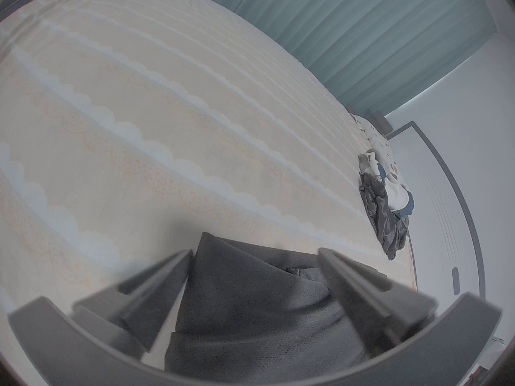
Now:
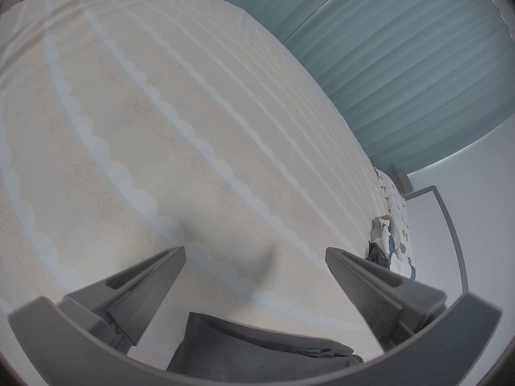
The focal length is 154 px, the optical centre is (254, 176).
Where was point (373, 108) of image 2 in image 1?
[338, 58]
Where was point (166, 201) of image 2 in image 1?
[150, 127]
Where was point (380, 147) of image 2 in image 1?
[353, 94]
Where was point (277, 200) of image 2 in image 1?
[257, 126]
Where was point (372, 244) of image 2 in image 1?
[362, 174]
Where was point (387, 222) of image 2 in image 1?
[372, 153]
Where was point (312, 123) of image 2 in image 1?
[277, 71]
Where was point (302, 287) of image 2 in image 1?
[304, 203]
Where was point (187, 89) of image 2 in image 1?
[151, 50]
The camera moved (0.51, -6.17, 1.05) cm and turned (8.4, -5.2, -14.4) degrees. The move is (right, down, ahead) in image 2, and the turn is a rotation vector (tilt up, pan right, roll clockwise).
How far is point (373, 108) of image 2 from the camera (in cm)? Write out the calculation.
In image 1: (338, 58)
Lens distortion: too large to triangulate
Depth by eye ≈ 102.6 cm
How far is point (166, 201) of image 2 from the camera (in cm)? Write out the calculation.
In image 1: (150, 127)
Lens distortion: too large to triangulate
Depth by eye ≈ 11.0 cm
